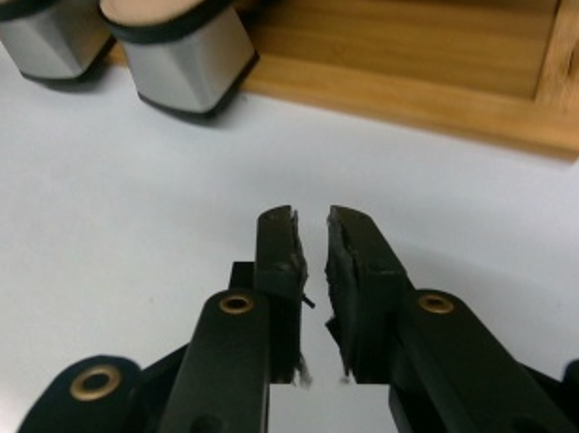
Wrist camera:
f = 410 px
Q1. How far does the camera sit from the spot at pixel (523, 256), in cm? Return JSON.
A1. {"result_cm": 15.7}

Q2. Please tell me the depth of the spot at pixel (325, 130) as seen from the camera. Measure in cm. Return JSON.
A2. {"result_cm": 19.9}

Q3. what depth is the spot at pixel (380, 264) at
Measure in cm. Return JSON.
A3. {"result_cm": 7.8}

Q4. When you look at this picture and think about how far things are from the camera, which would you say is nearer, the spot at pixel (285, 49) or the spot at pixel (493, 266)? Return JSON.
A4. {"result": "spot at pixel (493, 266)"}

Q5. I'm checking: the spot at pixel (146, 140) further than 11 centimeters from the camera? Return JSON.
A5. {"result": true}

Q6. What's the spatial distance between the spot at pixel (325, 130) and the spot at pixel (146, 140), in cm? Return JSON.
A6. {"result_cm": 9.5}

